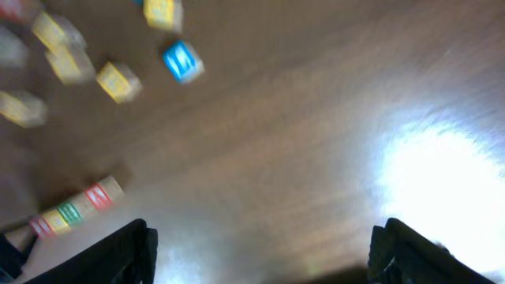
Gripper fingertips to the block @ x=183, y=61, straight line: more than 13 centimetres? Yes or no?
Yes
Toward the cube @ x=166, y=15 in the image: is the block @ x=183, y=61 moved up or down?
Up
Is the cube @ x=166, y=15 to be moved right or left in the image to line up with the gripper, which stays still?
Right
